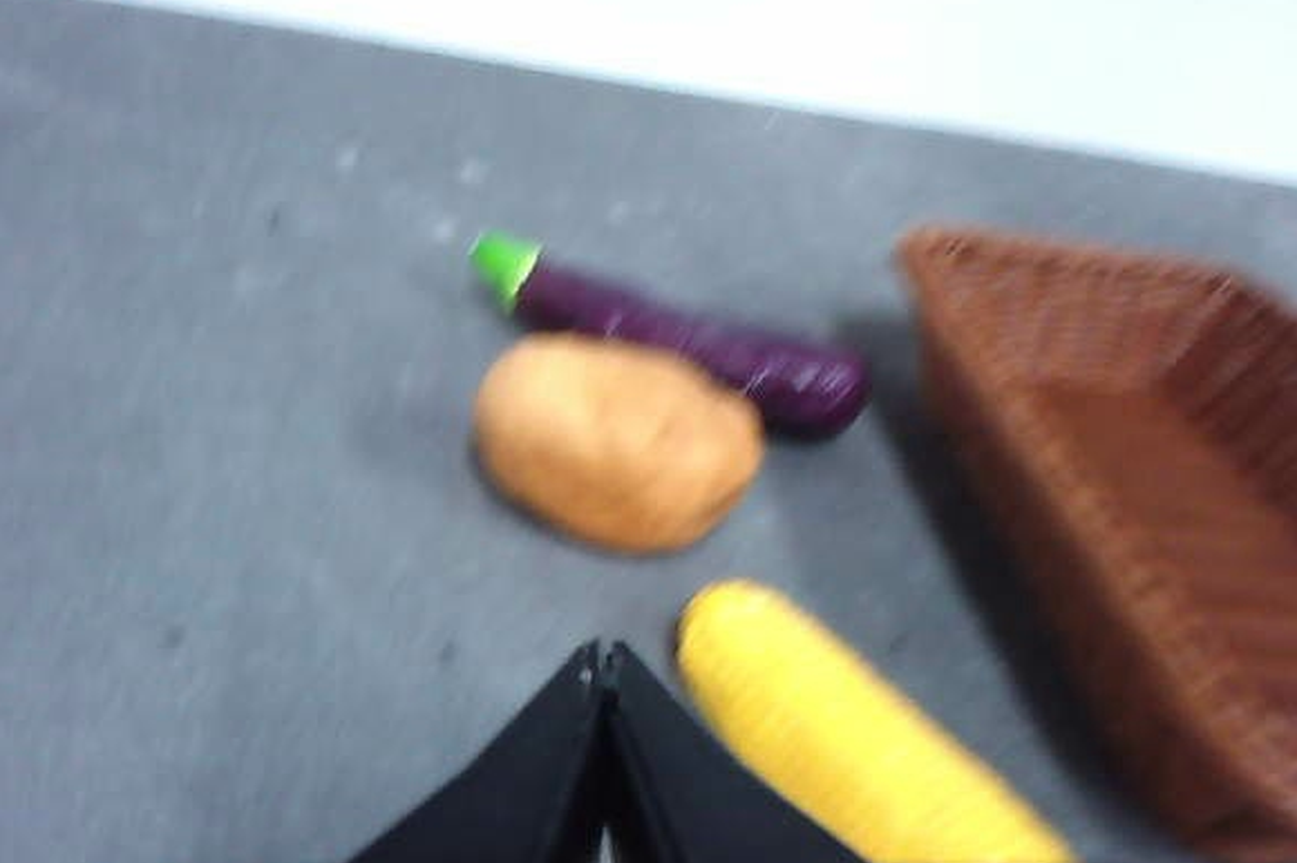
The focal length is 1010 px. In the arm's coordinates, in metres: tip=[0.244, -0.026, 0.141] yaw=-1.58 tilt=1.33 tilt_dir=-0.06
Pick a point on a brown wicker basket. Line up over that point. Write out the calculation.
Brown wicker basket: at (1114, 392)
Where the gripper would land: below the image
Gap right in the image ≈ 0.273 m
Gap up in the image ≈ 0.334 m
Image right, in the arm's axes = (cos(yaw), sin(yaw)) = (cos(-1.58), sin(-1.58)) = (-0.009, -1.000)
Image up, in the arm's axes = (-sin(yaw), cos(yaw)) = (1.000, -0.009)
Move = gap right × image right + gap up × image up = 0.273 × (-0.009, -1.000) + 0.334 × (1.000, -0.009) = (0.332, -0.276) m
Target = tip + move = (0.244, -0.026) + (0.332, -0.276) = (0.576, -0.302) m
Distance to move = √(0.332² + (-0.276)²) = 0.432 m
Lined up to begin with (within 0.02 m)? 0.432 ≥ 0.02, so no
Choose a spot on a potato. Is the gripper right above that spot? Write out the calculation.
Potato: at (618, 441)
Where the gripper would land: below the image
Gap right in the image ≈ 0.019 m
Gap up in the image ≈ 0.161 m
Image right, in the arm's axes = (cos(yaw), sin(yaw)) = (cos(-1.58), sin(-1.58)) = (-0.009, -1.000)
Image up, in the arm's axes = (-sin(yaw), cos(yaw)) = (1.000, -0.009)
Move = gap right × image right + gap up × image up = 0.019 × (-0.009, -1.000) + 0.161 × (1.000, -0.009) = (0.161, -0.020) m
Target = tip + move = (0.244, -0.026) + (0.161, -0.020) = (0.405, -0.046) m
Distance to move = √(0.161² + (-0.020)²) = 0.162 m
Lined up (within 0.02 m)? 0.162 ≥ 0.02, so no
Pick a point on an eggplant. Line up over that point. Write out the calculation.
Eggplant: at (806, 385)
Where the gripper would land: below the image
Gap right in the image ≈ 0.096 m
Gap up in the image ≈ 0.245 m
Image right, in the arm's axes = (cos(yaw), sin(yaw)) = (cos(-1.58), sin(-1.58)) = (-0.009, -1.000)
Image up, in the arm's axes = (-sin(yaw), cos(yaw)) = (1.000, -0.009)
Move = gap right × image right + gap up × image up = 0.096 × (-0.009, -1.000) + 0.245 × (1.000, -0.009) = (0.244, -0.098) m
Target = tip + move = (0.244, -0.026) + (0.244, -0.098) = (0.488, -0.124) m
Distance to move = √(0.244² + (-0.098)²) = 0.263 m
Lined up to begin with (within 0.02 m)? 0.263 ≥ 0.02, so no
